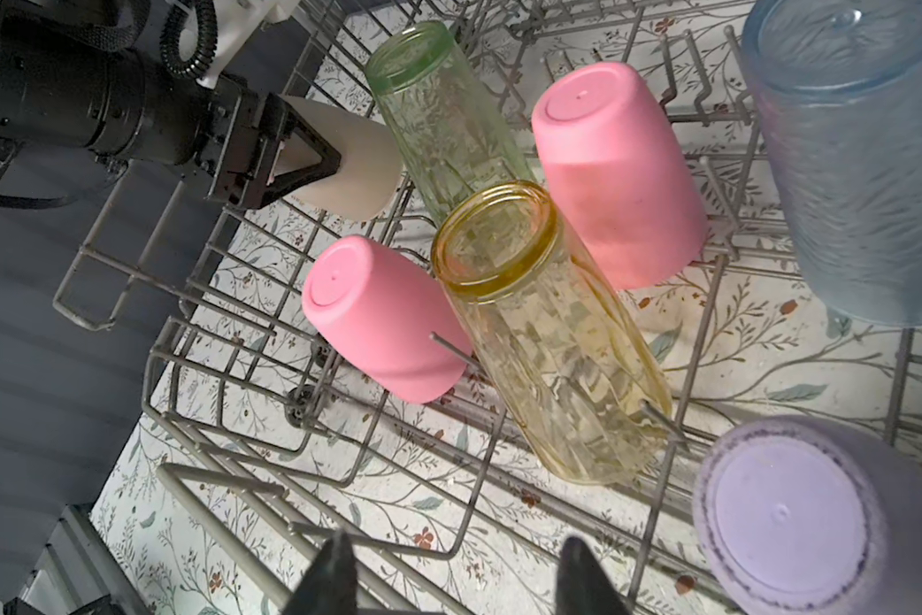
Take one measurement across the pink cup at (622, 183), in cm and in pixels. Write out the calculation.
True size ≈ 12.0 cm
Edge pixels: (568, 74), (669, 277)
Apparent size = √((669 − 568)² + (277 − 74)²) = 227 px
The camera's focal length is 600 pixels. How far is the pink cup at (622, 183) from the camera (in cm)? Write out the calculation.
Distance from the camera = focal length × true size / apparent size = 600 × 12.0 / 227 = 31.7 cm
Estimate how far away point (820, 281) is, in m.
0.268
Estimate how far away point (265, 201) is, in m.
0.372
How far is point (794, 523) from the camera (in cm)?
17.0
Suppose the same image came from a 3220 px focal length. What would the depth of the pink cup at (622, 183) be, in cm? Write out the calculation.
Distance from the camera = focal length × true size / apparent size = 3220 × 12.0 / 227 = 170.2 cm
